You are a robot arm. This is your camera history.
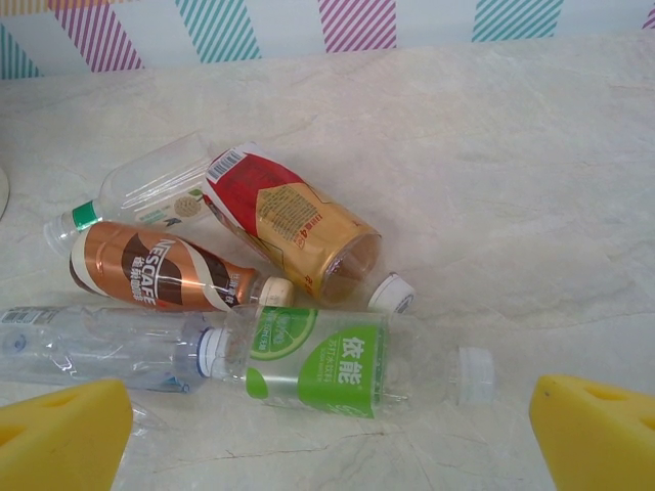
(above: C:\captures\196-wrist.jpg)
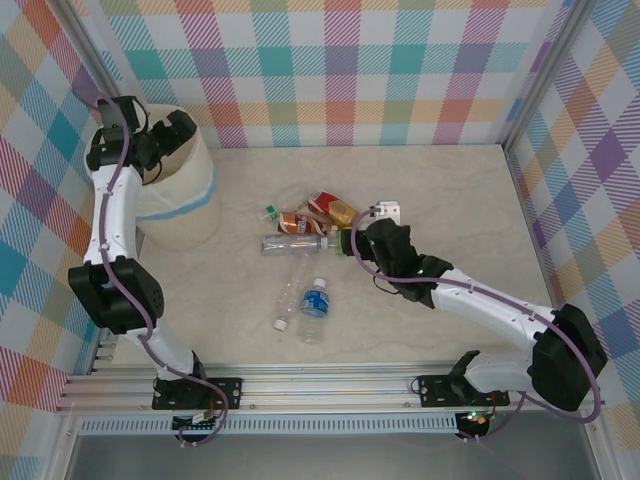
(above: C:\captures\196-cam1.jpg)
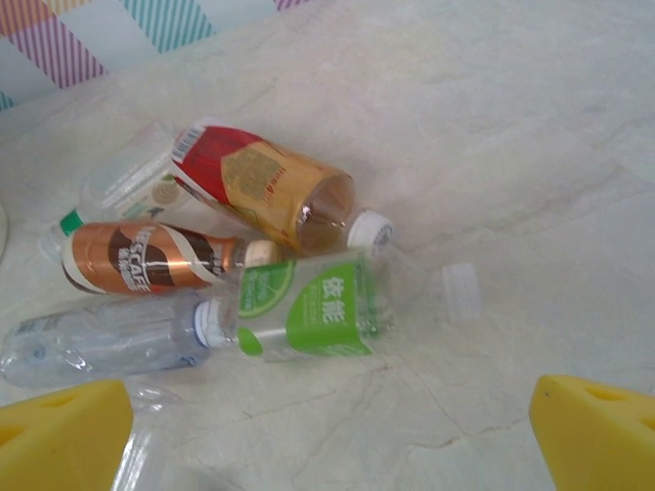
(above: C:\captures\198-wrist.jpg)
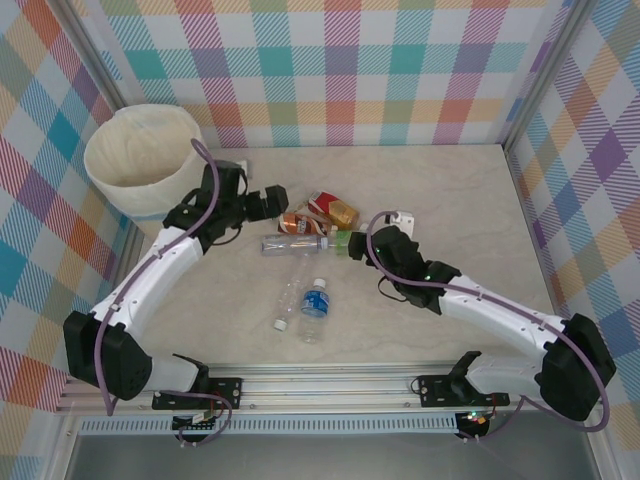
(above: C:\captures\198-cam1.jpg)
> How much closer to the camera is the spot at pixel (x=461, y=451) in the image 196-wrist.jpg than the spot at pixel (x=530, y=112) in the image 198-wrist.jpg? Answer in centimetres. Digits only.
6.4
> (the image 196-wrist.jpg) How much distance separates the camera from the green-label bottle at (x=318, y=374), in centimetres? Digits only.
22.0
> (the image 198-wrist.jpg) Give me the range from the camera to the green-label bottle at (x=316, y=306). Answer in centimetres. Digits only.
22.2
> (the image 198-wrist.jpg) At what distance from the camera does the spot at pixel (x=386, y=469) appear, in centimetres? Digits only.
22.7
